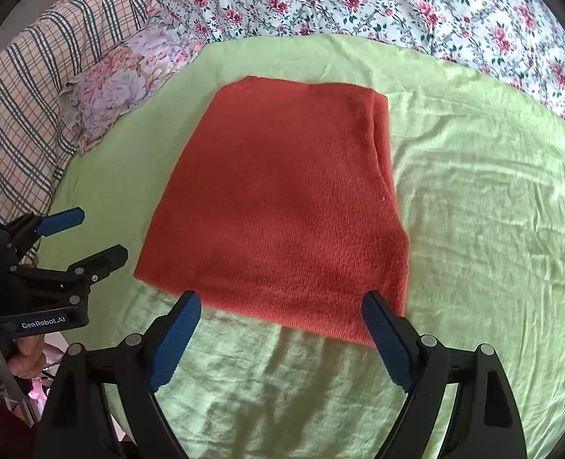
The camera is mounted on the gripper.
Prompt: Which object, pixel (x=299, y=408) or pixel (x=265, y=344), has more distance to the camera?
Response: Of pixel (x=299, y=408) and pixel (x=265, y=344), the camera is farther from pixel (x=265, y=344).

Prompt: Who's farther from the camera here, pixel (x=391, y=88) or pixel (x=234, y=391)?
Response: Between pixel (x=391, y=88) and pixel (x=234, y=391), the greater distance from the camera belongs to pixel (x=391, y=88).

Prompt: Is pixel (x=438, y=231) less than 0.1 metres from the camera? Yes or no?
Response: no

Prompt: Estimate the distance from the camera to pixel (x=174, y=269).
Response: Pixel (x=174, y=269) has a depth from the camera of 0.194 metres.

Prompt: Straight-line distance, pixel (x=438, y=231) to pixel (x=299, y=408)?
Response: The 3D distance between pixel (x=438, y=231) and pixel (x=299, y=408) comes to 0.194 metres.

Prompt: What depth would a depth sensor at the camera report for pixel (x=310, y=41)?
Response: The distance between the camera and pixel (x=310, y=41) comes out to 0.341 metres.

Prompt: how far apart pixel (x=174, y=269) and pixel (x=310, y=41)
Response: Taking depth into account, pixel (x=174, y=269) and pixel (x=310, y=41) are 0.460 metres apart.

